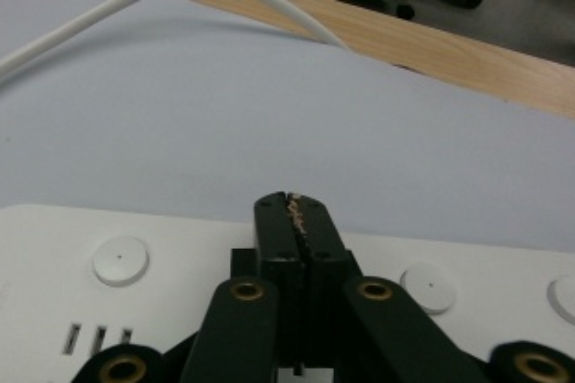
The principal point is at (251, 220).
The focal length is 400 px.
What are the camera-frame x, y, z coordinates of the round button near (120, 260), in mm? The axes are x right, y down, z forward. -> (-35, 11, 108)
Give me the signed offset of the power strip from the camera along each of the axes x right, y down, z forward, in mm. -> (-49, 16, 106)
